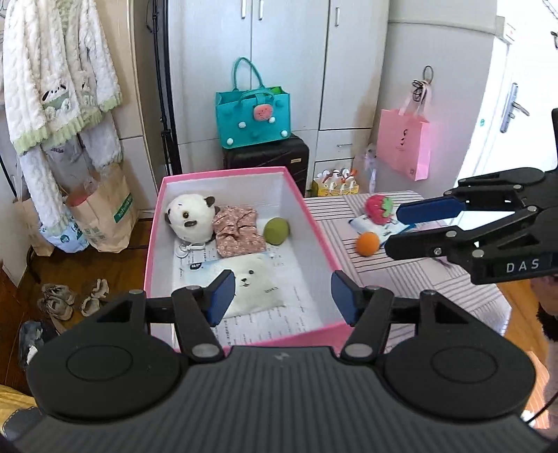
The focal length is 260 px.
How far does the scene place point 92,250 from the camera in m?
1.18

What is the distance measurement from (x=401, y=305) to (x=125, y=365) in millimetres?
96

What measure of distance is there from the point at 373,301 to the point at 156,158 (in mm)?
1392

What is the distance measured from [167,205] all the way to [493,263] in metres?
0.41

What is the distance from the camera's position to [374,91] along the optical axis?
1211mm

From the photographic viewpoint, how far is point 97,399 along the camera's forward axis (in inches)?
1.27

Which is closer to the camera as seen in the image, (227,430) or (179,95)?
(227,430)

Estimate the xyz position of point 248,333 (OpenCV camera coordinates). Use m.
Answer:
(-0.041, 0.151, 0.306)

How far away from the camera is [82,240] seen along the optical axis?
3.139 feet

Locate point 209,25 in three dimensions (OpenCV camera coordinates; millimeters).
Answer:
(-282, -753, 804)

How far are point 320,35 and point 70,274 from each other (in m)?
1.73

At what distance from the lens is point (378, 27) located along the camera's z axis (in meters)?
0.98

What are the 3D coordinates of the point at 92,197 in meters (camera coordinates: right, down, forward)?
(-0.755, -0.070, 0.841)

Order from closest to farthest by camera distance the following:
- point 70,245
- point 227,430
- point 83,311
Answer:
point 227,430 < point 83,311 < point 70,245

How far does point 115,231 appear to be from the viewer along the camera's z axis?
3.165 ft

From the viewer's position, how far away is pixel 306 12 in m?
0.87

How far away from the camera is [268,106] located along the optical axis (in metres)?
0.92

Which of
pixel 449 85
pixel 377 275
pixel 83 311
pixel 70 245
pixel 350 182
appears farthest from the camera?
pixel 350 182

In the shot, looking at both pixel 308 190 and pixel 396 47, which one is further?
pixel 308 190

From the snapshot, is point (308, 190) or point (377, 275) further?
point (308, 190)

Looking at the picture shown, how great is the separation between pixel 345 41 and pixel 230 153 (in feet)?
2.49

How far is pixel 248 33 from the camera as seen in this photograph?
87.3 cm

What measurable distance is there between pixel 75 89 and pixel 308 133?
3.528 feet
